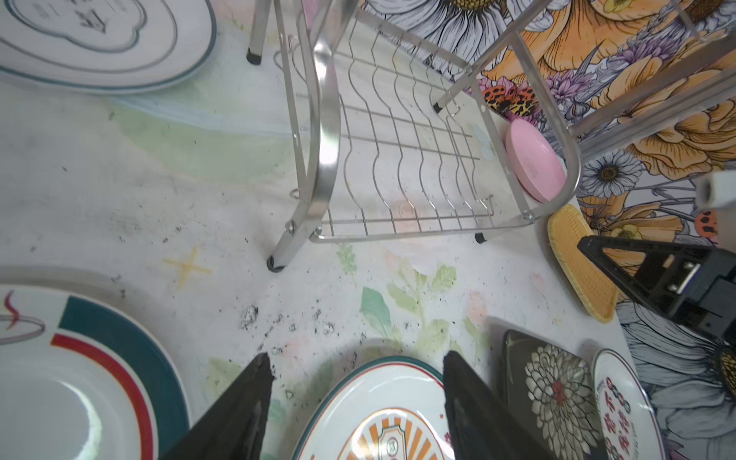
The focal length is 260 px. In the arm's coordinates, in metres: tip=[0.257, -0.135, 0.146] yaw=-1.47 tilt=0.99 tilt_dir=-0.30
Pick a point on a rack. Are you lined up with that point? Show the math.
Rack: pixel (397, 176)
Where the gripper would land if lowered vertically: (265, 356)
Error right in the picture ≈ 0.146 m
Error up in the picture ≈ 0.202 m
Picture right, in the arm's axes = (cos(yaw), sin(yaw)) = (cos(-1.47), sin(-1.47)) = (0.101, -0.995)
Picture up, in the arm's axes = (-sin(yaw), cos(yaw)) = (0.995, 0.101)
Move = error right * picture right + error up * picture up = 0.146 * (0.101, -0.995) + 0.202 * (0.995, 0.101) = (0.216, -0.125) m
Target = tip + move = (0.257, -0.135) + (0.216, -0.125) = (0.473, -0.260) m
Distance to move = sqrt(0.216^2 + (-0.125)^2) = 0.250 m
Lined up (within 0.02 m)? 0.250 >= 0.02, so no
